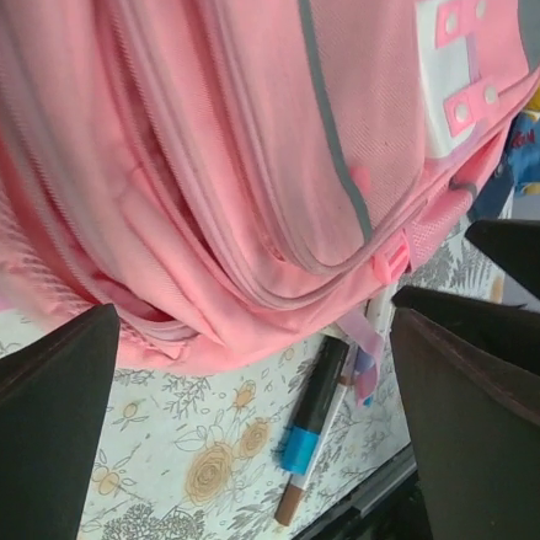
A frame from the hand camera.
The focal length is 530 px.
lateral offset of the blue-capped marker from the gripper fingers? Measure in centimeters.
Right 3.4 cm
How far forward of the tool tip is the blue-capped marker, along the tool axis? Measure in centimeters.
7.4 cm
